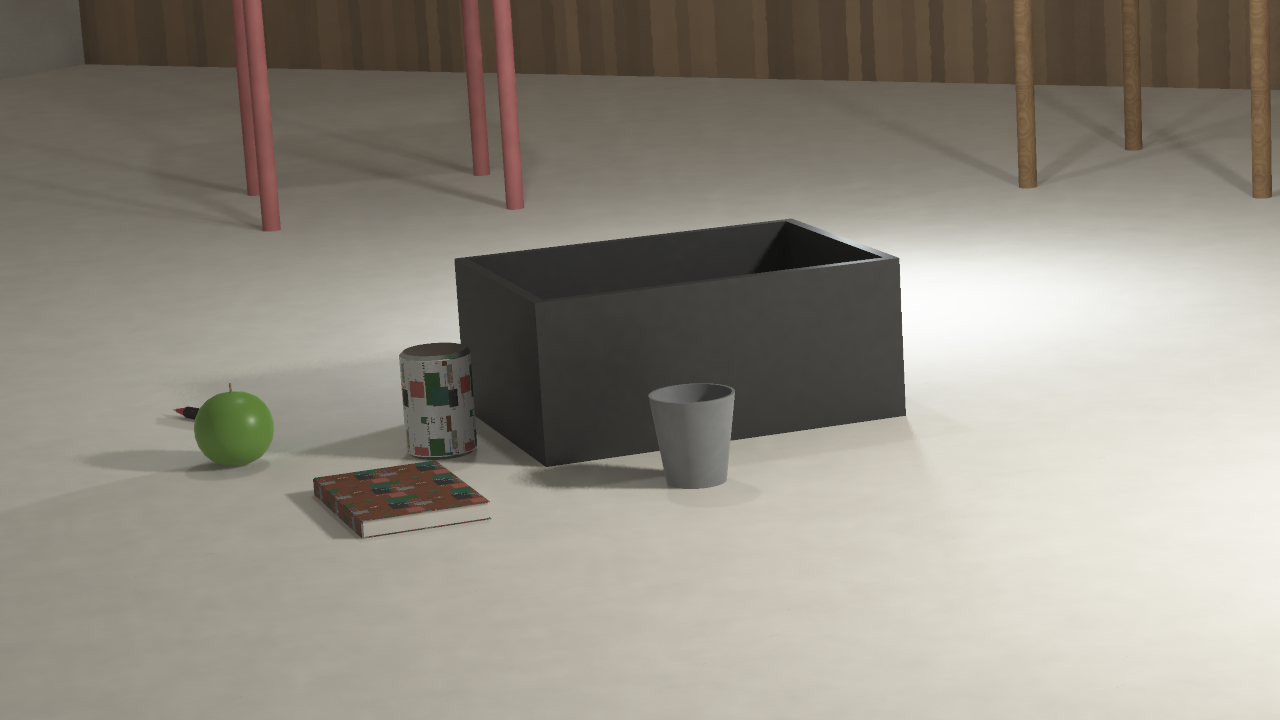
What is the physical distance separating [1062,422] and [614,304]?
483mm

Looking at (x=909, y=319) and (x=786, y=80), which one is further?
(x=786, y=80)

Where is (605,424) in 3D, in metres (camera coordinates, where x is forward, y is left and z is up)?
(3.019, 0.035, -0.066)

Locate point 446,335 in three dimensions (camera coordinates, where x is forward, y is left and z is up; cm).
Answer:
(368.7, 24.1, 3.1)

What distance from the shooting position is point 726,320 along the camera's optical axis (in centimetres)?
304.2

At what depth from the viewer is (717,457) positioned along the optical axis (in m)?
2.883

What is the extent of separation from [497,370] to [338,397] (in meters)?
0.312

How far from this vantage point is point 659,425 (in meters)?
2.883

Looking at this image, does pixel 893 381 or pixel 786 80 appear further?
pixel 786 80

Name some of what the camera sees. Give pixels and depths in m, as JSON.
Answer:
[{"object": "can", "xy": [438, 401], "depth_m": 3.046}, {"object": "book", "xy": [400, 499], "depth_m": 2.845}]

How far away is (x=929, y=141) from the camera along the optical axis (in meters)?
5.055

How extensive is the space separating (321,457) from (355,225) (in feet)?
4.872

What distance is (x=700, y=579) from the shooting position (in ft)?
8.479

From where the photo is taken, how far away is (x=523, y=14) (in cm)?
635.3

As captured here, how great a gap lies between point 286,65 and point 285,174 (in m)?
1.682

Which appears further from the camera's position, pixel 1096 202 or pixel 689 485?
pixel 1096 202

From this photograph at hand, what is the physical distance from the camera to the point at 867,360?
122.19 inches

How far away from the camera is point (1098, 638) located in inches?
92.84
